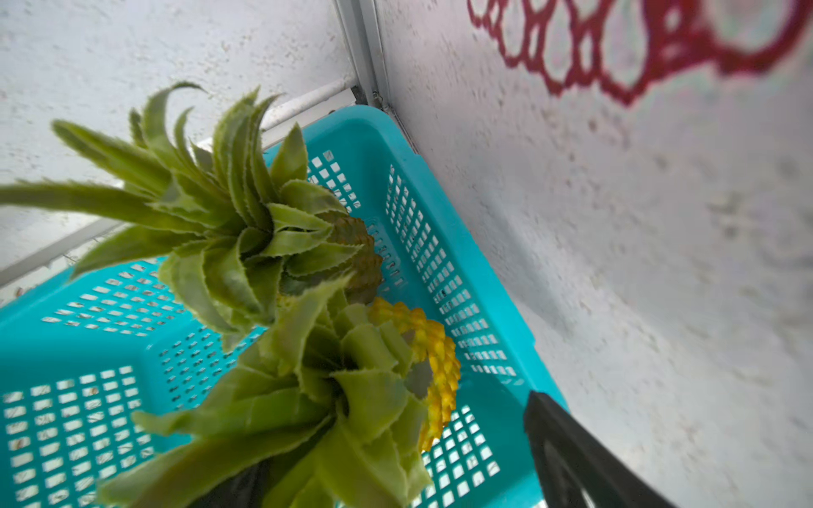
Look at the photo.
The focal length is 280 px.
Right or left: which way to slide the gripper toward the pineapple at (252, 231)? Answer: left
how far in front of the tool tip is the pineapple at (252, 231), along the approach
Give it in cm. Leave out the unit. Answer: 4.7
